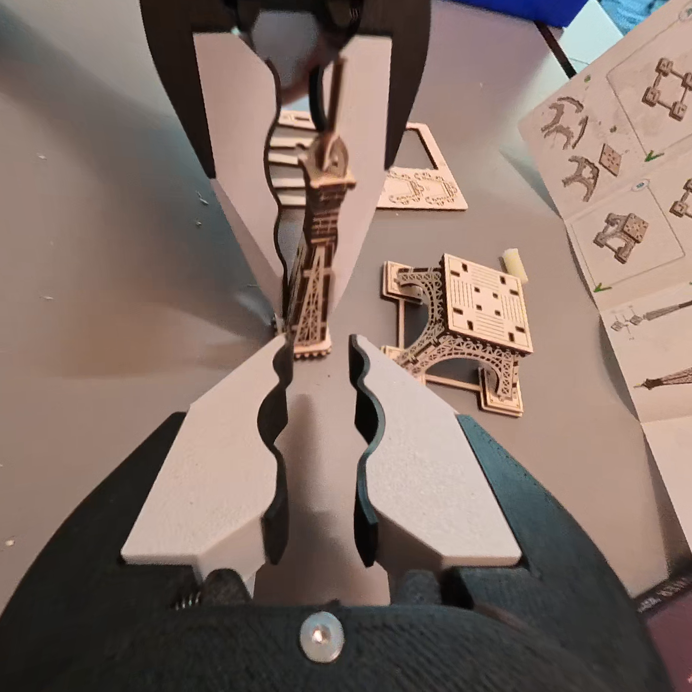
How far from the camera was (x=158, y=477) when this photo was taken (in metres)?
0.072

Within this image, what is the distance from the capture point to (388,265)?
233mm

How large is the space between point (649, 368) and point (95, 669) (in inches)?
11.72

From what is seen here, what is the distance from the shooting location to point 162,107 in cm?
24.7

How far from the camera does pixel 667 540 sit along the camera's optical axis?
0.209m

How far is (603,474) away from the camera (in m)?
0.217

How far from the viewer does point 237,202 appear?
0.148 metres

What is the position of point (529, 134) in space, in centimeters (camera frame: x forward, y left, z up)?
(33.1, -14.5, 16.7)

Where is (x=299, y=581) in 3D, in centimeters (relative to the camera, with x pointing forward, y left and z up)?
(14.3, 1.9, -9.4)

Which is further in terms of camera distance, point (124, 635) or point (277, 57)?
point (277, 57)

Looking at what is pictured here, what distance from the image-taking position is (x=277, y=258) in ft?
0.524

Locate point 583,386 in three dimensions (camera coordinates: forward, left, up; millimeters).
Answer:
(246, -146, -27)

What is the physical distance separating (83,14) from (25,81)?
84 mm

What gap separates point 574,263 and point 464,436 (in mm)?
273

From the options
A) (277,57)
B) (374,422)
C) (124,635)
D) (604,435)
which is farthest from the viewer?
(604,435)

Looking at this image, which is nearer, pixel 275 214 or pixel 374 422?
pixel 374 422

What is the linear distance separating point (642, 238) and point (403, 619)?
1.044ft

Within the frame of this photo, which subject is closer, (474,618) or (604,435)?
(474,618)

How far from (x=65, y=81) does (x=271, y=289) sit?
20.1 centimetres

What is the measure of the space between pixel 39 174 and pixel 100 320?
0.094m

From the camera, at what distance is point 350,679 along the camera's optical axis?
43mm

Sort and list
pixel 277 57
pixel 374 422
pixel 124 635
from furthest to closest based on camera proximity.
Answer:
1. pixel 277 57
2. pixel 374 422
3. pixel 124 635

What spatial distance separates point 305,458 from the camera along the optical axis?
0.168 metres
